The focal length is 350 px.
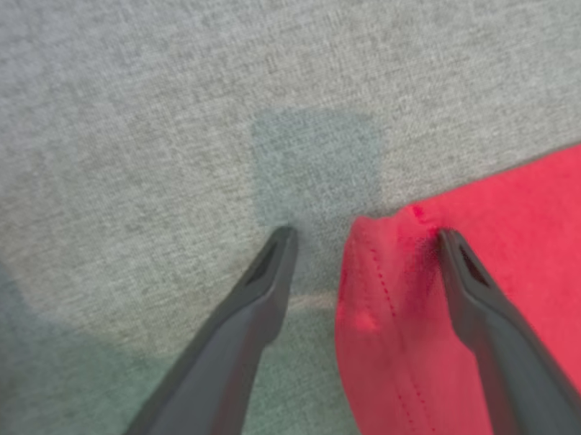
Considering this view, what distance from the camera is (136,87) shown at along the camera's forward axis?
0.093 meters

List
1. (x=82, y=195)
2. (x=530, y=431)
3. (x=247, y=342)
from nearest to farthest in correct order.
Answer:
(x=530, y=431)
(x=247, y=342)
(x=82, y=195)

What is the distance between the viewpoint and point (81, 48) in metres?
0.093

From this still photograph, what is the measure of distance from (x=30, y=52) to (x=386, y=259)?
0.332 ft

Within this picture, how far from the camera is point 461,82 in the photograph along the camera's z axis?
91 millimetres

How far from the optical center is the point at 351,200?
9.4 centimetres

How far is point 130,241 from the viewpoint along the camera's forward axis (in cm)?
9.6

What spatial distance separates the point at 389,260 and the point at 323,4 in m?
0.069

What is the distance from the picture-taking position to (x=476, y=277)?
0.081m

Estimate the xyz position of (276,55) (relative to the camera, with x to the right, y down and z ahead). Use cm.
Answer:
(-0.3, -4.1, 9.1)

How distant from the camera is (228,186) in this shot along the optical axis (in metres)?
0.094

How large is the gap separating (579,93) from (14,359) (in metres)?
0.172

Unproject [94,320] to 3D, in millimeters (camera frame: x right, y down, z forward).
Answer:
(-49, 26, 98)

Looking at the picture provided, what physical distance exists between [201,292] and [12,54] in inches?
2.86

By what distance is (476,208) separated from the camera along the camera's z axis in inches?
3.63

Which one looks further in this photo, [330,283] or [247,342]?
[330,283]

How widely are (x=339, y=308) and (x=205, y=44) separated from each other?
0.076 meters

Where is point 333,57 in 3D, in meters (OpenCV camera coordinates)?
(0.011, -0.042, 0.091)

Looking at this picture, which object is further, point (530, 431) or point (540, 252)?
point (540, 252)

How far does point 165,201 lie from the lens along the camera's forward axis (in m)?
0.095

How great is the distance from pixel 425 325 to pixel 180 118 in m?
0.086

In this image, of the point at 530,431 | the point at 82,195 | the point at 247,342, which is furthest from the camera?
the point at 82,195
